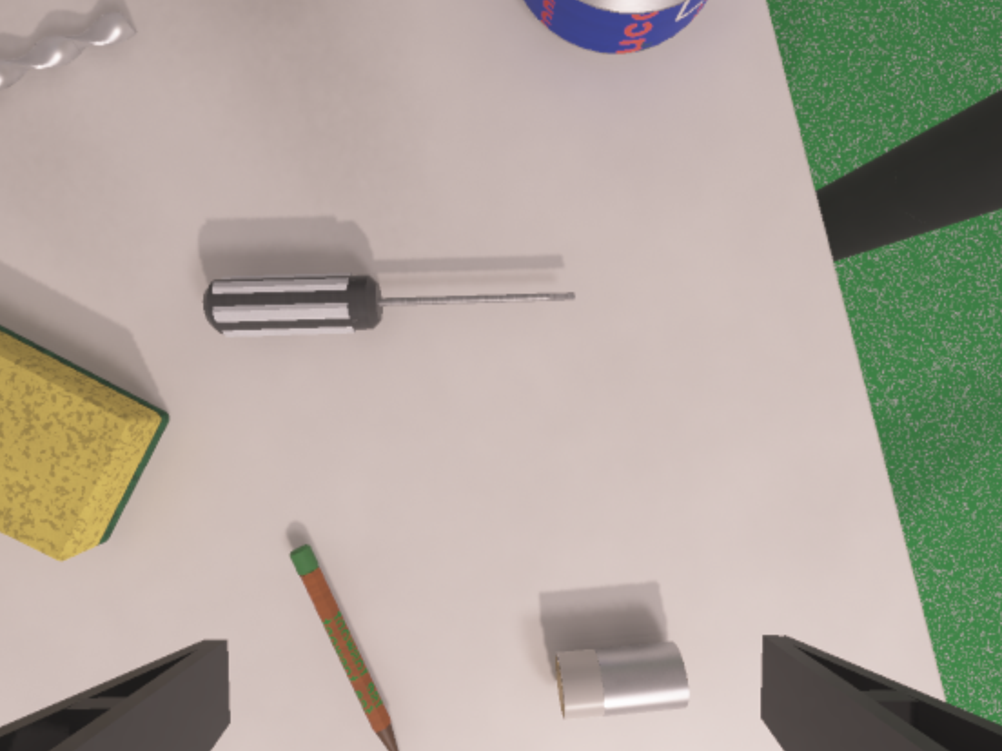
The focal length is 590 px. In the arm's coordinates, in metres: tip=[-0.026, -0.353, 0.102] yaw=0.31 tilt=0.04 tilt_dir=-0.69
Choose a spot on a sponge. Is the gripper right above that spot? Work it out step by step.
Sponge: pixel (28, 434)
Where the gripper would land: (489, 506)
Gap right in the picture ≈ -0.166 m
Gap up in the picture ≈ 0.035 m
Picture right, in the arm's axes = (cos(yaw), sin(yaw)) = (cos(0.31), sin(0.31)) = (0.952, 0.305)
Picture up, in the arm's axes = (-sin(yaw), cos(yaw)) = (-0.305, 0.952)
Move = gap right × picture right + gap up × picture up = -0.166 × (0.952, 0.305) + 0.035 × (-0.305, 0.952) = (-0.169, -0.017) m
Target = tip + move = (-0.026, -0.353) + (-0.169, -0.017) = (-0.195, -0.370) m
Length of the move = √((-0.169)² + (-0.017)²) = 0.170 m
Lined up (within 0.02 m)? 0.170 ≥ 0.02, so no
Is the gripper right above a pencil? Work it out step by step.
Pencil: pixel (345, 646)
Where the gripper would land: (489, 506)
Gap right in the picture ≈ -0.060 m
Gap up in the picture ≈ -0.055 m
Picture right, in the arm's axes = (cos(yaw), sin(yaw)) = (cos(0.31), sin(0.31)) = (0.952, 0.305)
Picture up, in the arm's axes = (-sin(yaw), cos(yaw)) = (-0.305, 0.952)
Move = gap right × picture right + gap up × picture up = -0.060 × (0.952, 0.305) + (-0.055) × (-0.305, 0.952) = (-0.040, -0.071) m
Target = tip + move = (-0.026, -0.353) + (-0.040, -0.071) = (-0.066, -0.424) m
Length of the move = √((-0.040)² + (-0.071)²) = 0.081 m
Lined up (within 0.02 m)? 0.081 ≥ 0.02, so no
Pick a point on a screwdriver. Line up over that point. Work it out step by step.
Screwdriver: pixel (318, 303)
Where the gripper would land: (489, 506)
Gap right in the picture ≈ -0.063 m
Gap up in the picture ≈ 0.082 m
Picture right, in the arm's axes = (cos(yaw), sin(yaw)) = (cos(0.31), sin(0.31)) = (0.952, 0.305)
Picture up, in the arm's axes = (-sin(yaw), cos(yaw)) = (-0.305, 0.952)
Move = gap right × picture right + gap up × picture up = -0.063 × (0.952, 0.305) + 0.082 × (-0.305, 0.952) = (-0.085, 0.059) m
Target = tip + move = (-0.026, -0.353) + (-0.085, 0.059) = (-0.111, -0.294) m
Length of the move = √((-0.085)² + 0.059²) = 0.103 m
Lined up before the move (within 0.02 m)? 0.103 ≥ 0.02, so no
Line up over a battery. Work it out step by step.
Battery: pixel (621, 681)
Where the gripper would land: (489, 506)
Gap right in the picture ≈ 0.052 m
Gap up in the picture ≈ -0.065 m
Picture right, in the arm's axes = (cos(yaw), sin(yaw)) = (cos(0.31), sin(0.31)) = (0.952, 0.305)
Picture up, in the arm's axes = (-sin(yaw), cos(yaw)) = (-0.305, 0.952)
Move = gap right × picture right + gap up × picture up = 0.052 × (0.952, 0.305) + (-0.065) × (-0.305, 0.952) = (0.069, -0.046) m
Target = tip + move = (-0.026, -0.353) + (0.069, -0.046) = (0.043, -0.399) m
Length of the move = √(0.069² + (-0.046)²) = 0.083 m
Lined up before the move (within 0.02 m)? 0.083 ≥ 0.02, so no
